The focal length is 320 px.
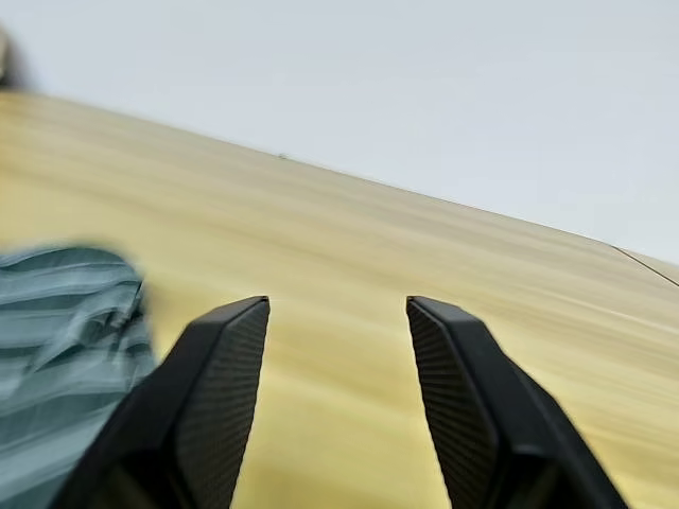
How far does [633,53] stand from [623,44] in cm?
2.3

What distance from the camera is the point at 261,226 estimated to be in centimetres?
35.9

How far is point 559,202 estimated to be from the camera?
1.973 feet

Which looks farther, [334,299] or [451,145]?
[451,145]

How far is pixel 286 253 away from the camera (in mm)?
321

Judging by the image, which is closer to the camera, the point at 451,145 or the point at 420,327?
the point at 420,327

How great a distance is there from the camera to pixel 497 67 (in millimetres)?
519

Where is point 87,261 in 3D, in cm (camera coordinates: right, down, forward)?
(-17.5, -0.9, 22.3)

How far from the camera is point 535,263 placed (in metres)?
0.447

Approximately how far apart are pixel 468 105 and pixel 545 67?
122 millimetres

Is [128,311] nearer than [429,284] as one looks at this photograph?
Yes

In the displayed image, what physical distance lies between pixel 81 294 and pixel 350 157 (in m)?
0.508

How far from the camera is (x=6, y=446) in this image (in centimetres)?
12.8

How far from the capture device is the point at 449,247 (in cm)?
42.8

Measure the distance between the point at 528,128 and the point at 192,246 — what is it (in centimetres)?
57.1

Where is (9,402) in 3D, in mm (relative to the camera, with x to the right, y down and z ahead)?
(-150, 58, 143)

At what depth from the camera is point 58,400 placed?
0.489 feet
